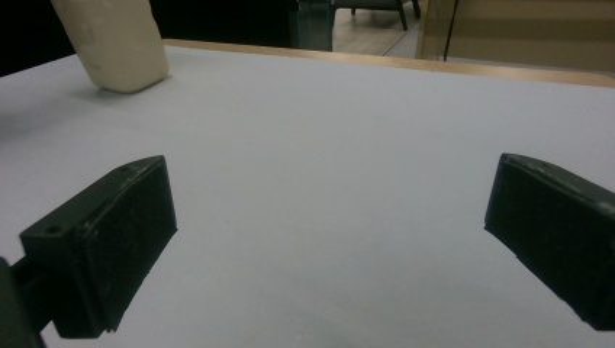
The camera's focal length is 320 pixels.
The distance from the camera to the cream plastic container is 0.358 m.
